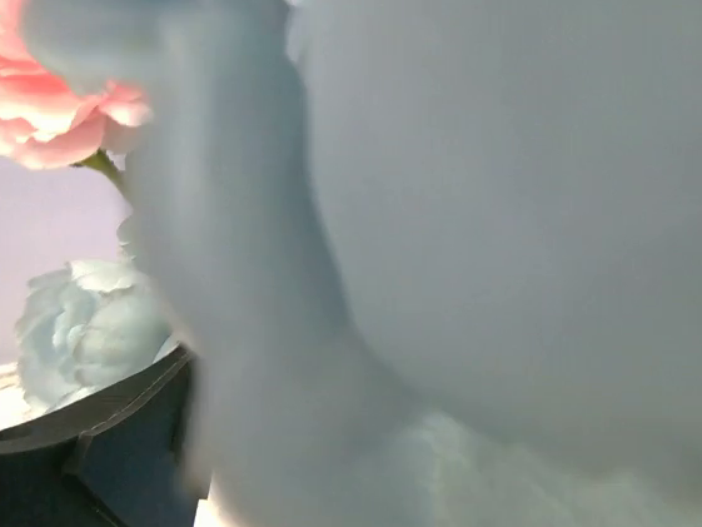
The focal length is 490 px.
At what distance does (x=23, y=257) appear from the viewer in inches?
14.12

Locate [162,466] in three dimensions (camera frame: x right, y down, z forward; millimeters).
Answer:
(-38, 41, 95)

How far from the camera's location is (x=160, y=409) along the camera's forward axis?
9.5 centimetres

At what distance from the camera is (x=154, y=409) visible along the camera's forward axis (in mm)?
92

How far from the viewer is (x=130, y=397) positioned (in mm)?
91

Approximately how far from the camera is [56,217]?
0.342m

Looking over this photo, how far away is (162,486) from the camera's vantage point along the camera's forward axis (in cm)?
9.6

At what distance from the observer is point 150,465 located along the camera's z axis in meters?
0.090

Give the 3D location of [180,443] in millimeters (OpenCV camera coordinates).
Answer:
(-38, 40, 106)

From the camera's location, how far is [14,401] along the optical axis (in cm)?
41.7

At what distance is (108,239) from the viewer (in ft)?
1.219

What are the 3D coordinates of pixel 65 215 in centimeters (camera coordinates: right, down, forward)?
(-20.2, -3.3, 34.4)
